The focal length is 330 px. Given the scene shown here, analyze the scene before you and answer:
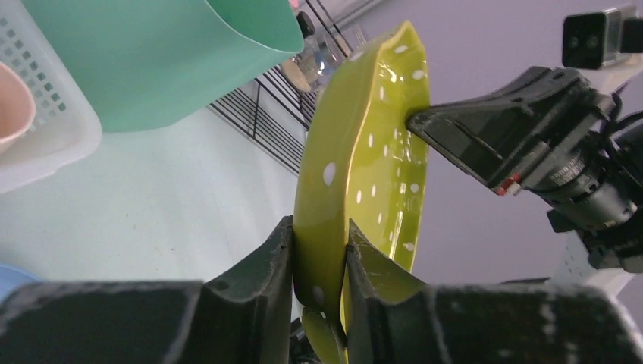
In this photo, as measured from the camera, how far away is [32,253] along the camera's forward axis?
319 mm

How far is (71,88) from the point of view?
0.998 ft

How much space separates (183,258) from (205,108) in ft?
0.951

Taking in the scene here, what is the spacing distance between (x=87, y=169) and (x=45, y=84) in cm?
12.3

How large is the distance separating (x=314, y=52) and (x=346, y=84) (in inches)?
20.17

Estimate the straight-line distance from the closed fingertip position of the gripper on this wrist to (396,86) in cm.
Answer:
11.7

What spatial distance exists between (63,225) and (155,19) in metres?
0.241

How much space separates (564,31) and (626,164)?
121 millimetres

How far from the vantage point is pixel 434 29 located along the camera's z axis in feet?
2.799

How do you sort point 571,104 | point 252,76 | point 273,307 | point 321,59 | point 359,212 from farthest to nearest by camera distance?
point 321,59
point 252,76
point 571,104
point 359,212
point 273,307

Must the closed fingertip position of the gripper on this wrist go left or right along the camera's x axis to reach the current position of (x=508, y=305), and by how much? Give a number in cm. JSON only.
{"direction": "right", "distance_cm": 2.0}

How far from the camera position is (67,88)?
0.990 ft

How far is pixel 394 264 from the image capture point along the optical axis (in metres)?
0.090

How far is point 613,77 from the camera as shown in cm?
24.6

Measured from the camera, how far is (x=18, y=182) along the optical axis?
9.62 inches

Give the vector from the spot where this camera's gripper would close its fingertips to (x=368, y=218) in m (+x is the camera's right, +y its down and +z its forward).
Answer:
(0.029, 0.003, 0.053)

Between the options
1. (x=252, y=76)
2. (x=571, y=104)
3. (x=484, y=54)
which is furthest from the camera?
(x=484, y=54)

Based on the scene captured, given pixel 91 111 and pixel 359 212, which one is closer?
pixel 359 212

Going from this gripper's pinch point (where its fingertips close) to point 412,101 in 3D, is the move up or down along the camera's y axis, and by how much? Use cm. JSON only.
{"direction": "up", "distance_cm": 7.8}

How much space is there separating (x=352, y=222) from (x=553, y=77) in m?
0.217

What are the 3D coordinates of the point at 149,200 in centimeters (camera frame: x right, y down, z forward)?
(-24.1, 2.5, 44.9)

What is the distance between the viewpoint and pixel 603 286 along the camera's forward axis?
353 mm

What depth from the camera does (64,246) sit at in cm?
34.4

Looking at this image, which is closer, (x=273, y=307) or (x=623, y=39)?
(x=273, y=307)

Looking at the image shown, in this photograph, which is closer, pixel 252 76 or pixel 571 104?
pixel 571 104

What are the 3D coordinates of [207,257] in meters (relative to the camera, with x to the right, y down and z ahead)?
(-0.179, 0.115, 0.499)

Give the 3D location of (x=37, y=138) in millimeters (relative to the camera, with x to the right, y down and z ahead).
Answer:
(-269, -41, 303)
